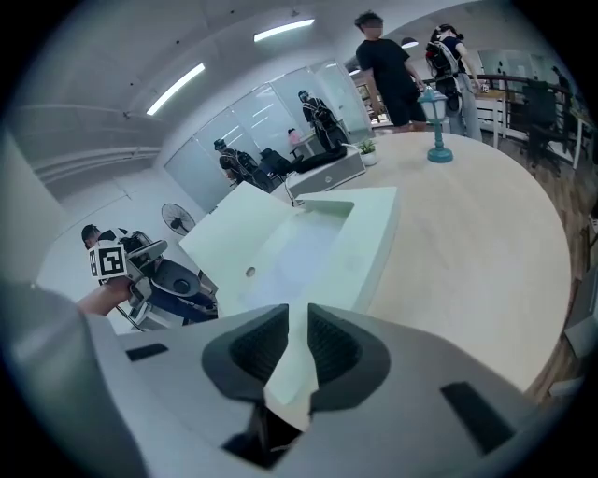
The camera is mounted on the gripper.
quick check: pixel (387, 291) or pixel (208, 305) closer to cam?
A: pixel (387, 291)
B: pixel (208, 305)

A

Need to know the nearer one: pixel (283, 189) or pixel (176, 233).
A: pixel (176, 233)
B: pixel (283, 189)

B

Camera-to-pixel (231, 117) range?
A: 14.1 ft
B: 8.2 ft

B

